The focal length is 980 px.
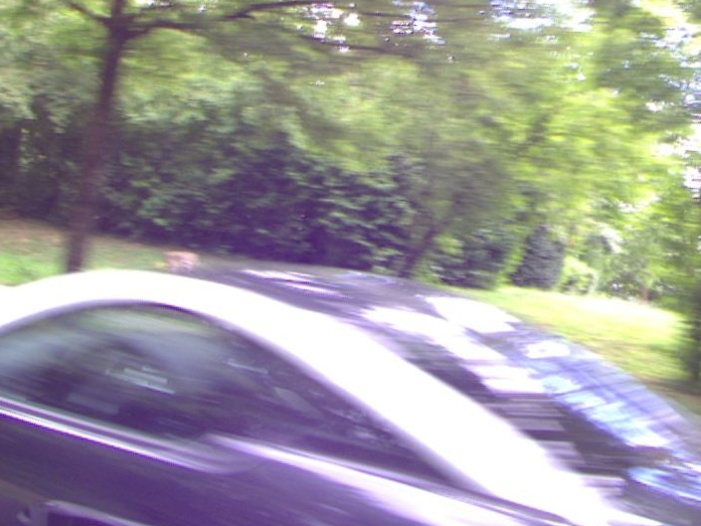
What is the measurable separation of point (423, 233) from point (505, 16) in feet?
25.8

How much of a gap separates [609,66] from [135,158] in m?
10.6

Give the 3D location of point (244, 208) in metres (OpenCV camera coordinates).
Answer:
(-2.00, -1.01, 18.71)

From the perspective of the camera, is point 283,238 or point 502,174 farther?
point 283,238

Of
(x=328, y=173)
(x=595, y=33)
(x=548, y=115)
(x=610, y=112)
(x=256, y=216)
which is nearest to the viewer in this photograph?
(x=610, y=112)

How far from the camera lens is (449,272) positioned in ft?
58.9

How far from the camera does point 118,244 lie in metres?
19.6

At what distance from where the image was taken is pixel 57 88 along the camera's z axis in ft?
61.3

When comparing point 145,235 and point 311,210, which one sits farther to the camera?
point 145,235

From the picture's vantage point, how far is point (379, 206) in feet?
57.4

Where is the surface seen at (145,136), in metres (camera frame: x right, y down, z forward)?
(-3.93, -2.35, 19.05)

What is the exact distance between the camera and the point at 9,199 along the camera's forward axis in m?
21.5

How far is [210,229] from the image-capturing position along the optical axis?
62.4ft

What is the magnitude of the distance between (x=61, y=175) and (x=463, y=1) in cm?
1537

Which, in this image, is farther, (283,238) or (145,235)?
(145,235)

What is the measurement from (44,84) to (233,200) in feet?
13.7

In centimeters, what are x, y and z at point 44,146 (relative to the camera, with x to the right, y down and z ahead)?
(-652, -240, 2127)

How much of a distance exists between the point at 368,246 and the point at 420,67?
8.85 m

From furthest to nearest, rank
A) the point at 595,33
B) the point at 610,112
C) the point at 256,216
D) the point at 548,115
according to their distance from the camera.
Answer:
1. the point at 256,216
2. the point at 548,115
3. the point at 595,33
4. the point at 610,112

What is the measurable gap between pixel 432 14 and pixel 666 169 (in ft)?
22.3

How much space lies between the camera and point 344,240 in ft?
58.9

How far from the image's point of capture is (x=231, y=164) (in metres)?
18.2

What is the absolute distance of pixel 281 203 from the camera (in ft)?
59.5
